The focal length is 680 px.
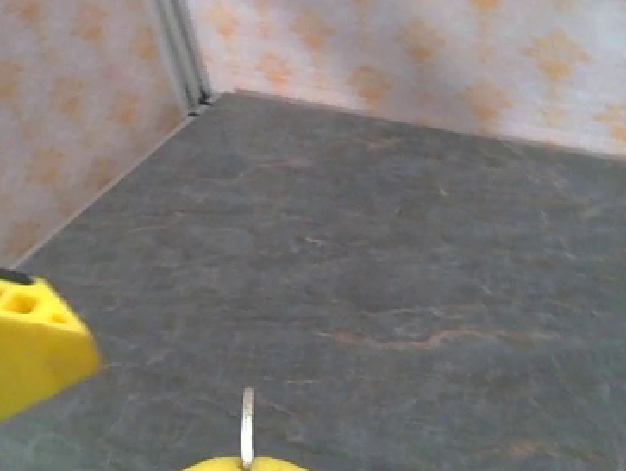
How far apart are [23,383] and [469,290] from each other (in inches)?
17.31

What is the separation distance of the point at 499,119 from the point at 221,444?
1.493 feet

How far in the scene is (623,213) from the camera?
2.075 ft

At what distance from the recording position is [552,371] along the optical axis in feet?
1.698

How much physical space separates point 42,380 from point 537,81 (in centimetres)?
60.7

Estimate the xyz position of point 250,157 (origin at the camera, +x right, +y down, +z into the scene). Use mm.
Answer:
(-75, -93, 806)

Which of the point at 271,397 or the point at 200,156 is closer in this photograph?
the point at 271,397

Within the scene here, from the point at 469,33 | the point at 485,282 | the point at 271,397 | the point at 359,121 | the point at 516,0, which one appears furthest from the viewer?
the point at 359,121

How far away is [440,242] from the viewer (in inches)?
25.28

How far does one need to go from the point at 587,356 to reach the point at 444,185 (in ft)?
0.787

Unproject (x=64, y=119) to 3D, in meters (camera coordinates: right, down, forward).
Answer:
(-0.312, -0.145, 0.822)

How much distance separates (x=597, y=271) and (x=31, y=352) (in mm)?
496

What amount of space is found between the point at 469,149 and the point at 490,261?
17.2cm

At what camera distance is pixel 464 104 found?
2.487ft

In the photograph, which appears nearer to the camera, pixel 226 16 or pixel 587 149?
pixel 587 149

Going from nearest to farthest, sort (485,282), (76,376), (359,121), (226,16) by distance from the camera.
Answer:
(76,376) → (485,282) → (359,121) → (226,16)

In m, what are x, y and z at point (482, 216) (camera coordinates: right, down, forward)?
(0.159, -0.018, 0.660)

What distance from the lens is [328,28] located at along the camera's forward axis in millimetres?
797

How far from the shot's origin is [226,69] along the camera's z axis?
93.8 centimetres

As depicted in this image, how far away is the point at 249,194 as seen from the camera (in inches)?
29.58

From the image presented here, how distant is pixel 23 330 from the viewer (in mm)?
207

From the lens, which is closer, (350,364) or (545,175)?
(350,364)

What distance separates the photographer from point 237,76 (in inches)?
36.85
